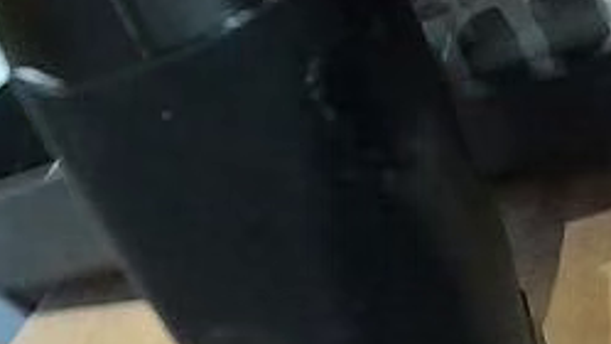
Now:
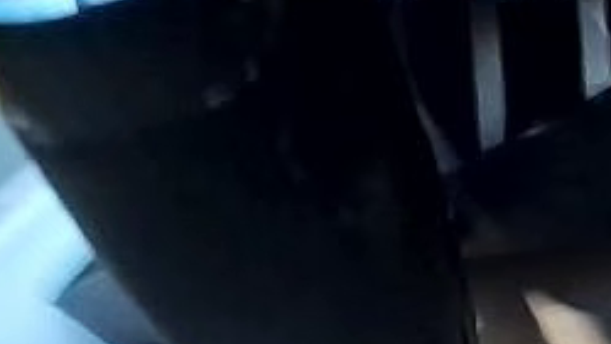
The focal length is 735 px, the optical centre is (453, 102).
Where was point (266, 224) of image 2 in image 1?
on the gripper
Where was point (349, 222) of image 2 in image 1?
on the gripper
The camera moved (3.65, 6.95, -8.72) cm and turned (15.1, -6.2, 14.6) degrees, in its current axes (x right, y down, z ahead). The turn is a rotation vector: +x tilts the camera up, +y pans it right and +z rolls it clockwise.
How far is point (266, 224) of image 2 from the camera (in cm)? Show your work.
In image 1: it moves with the camera, so can't triangulate
Estimated depth ≈ 6.2 cm
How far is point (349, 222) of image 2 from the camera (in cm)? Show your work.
In image 1: it moves with the camera, so can't triangulate
Estimated depth ≈ 6.6 cm
